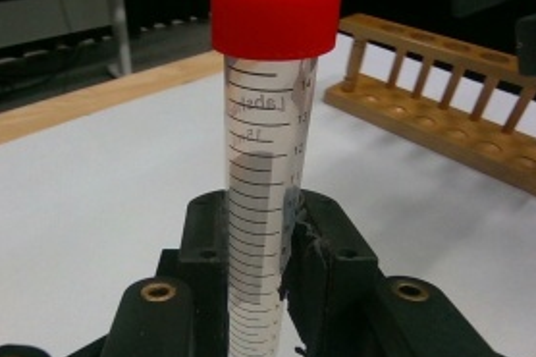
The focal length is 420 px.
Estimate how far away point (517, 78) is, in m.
0.313
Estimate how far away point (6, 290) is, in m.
0.254
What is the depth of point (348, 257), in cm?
7.8
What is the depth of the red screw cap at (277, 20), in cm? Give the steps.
Actual span ≈ 2.0 cm
Edge pixels: (213, 20), (338, 20)
Span in the image = 338 - 213 = 125 px
Distance from the camera = focal length * actual span / span in the image = 420 * 2.0 / 125 = 6.7 cm
